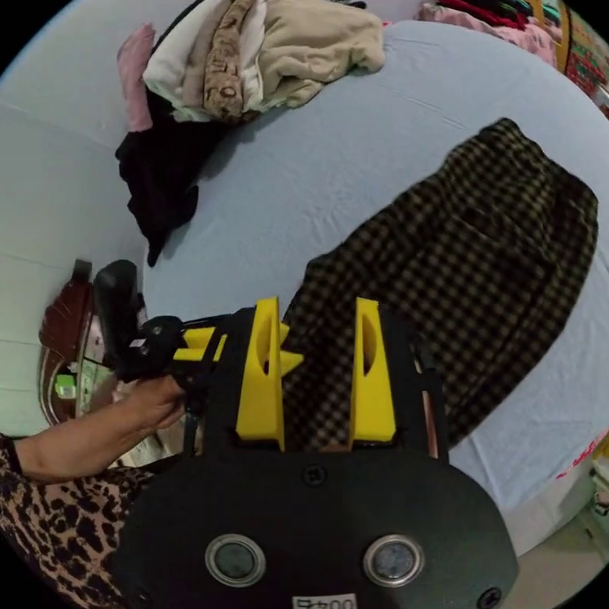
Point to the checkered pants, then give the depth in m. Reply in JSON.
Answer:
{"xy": [481, 257], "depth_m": 0.182}

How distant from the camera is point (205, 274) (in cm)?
39.7

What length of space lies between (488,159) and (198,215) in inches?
21.44

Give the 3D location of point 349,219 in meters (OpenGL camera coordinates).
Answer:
(0.061, 0.117, -0.281)

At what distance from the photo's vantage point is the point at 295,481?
4.2 cm

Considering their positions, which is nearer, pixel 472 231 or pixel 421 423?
pixel 421 423

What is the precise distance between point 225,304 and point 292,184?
9.13 inches

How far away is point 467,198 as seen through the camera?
192mm

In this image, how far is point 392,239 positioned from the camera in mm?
230

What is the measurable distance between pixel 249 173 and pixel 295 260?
24.1 centimetres

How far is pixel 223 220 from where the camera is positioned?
0.399m

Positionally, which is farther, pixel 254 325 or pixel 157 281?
pixel 157 281

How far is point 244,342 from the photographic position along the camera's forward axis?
91 mm

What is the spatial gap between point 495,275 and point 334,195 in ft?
0.781

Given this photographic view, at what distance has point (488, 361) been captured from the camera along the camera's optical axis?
0.169 m

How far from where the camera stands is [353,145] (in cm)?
29.6

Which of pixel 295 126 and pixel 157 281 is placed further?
pixel 157 281

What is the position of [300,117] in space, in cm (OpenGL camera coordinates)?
(-1.4, 39.5, -36.3)
